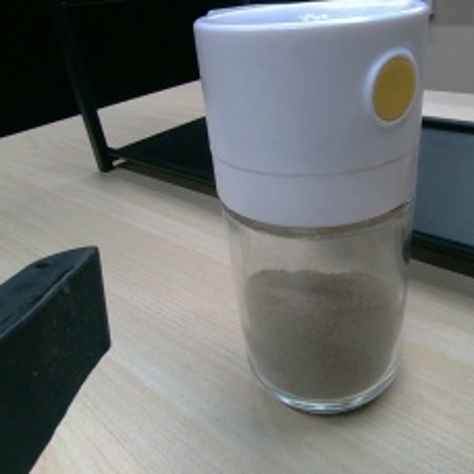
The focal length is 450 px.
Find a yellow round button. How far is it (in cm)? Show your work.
Location: (396, 80)
Opposite edges: (393, 59), (393, 119)
Apparent size = 119 - 59 = 60 px
Actual size ≈ 1.4 cm
Depth = focal length × actual size / apparent size = 450 × 1.4 / 60 = 10.5 cm
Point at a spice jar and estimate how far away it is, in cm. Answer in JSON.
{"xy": [308, 65], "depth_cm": 10.0}
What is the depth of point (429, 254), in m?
0.25
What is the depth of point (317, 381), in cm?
15.6
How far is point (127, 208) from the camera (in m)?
0.34
